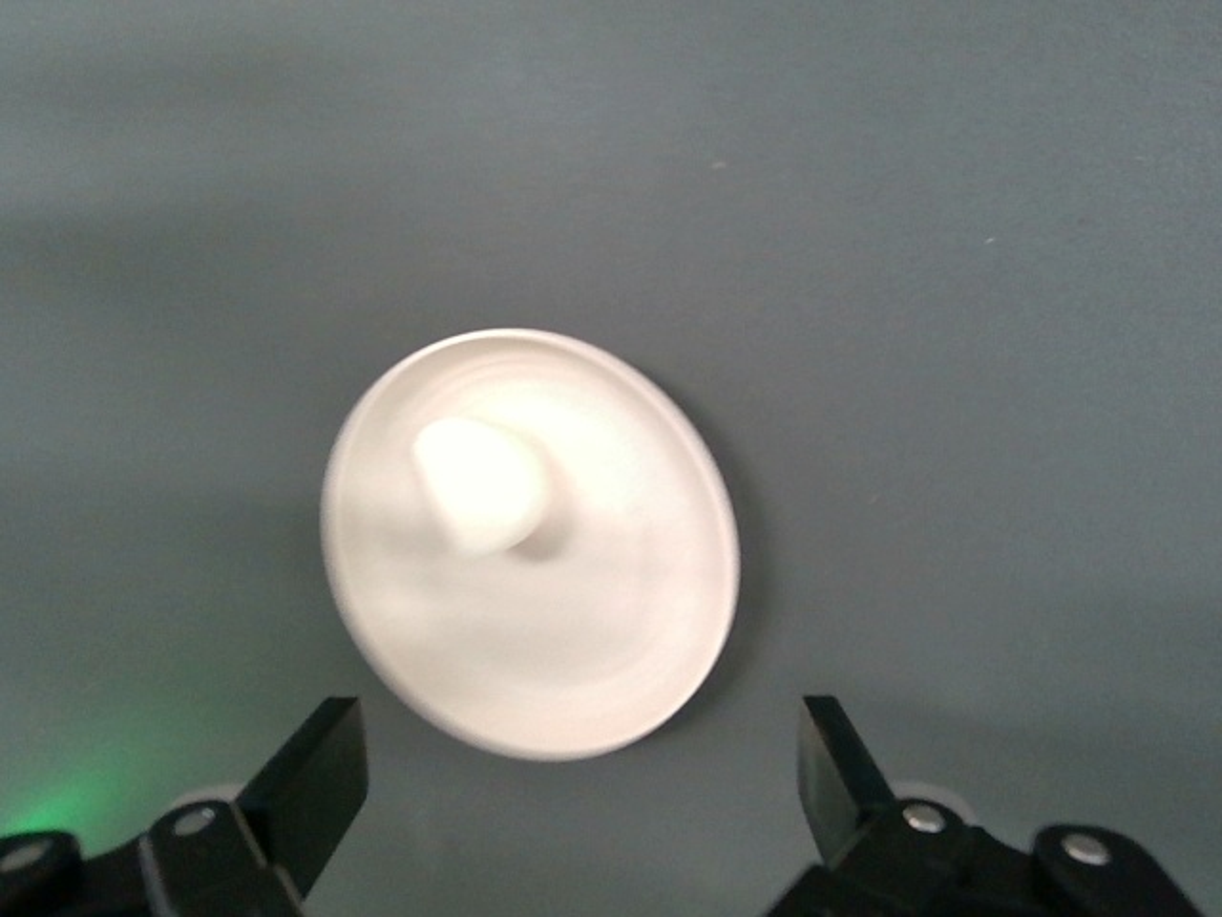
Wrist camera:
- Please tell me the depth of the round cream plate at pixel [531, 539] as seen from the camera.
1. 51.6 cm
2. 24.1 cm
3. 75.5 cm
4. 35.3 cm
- 4
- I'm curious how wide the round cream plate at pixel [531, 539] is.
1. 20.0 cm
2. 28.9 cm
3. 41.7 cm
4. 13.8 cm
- 1
